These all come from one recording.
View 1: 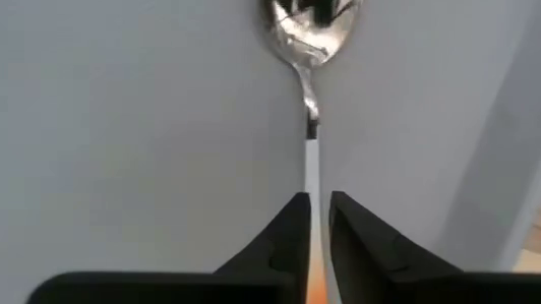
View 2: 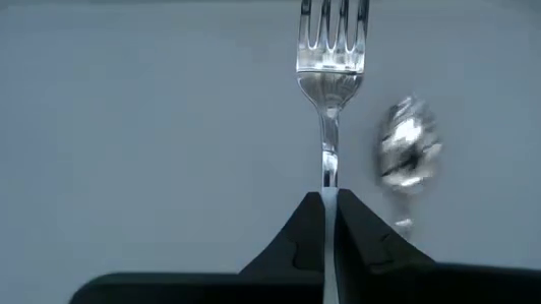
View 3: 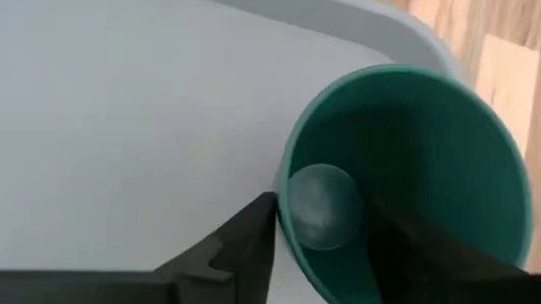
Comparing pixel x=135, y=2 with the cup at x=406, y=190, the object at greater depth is pixel x=135, y=2.
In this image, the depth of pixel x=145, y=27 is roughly 210 millimeters.
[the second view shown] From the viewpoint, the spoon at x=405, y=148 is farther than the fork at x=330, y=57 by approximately 74 millimeters.
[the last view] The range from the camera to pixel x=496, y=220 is 88 millimeters.
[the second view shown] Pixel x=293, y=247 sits 68 millimeters from the camera.
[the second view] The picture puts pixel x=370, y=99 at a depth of 195 millimeters.
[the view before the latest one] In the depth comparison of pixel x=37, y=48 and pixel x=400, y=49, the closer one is pixel x=400, y=49.
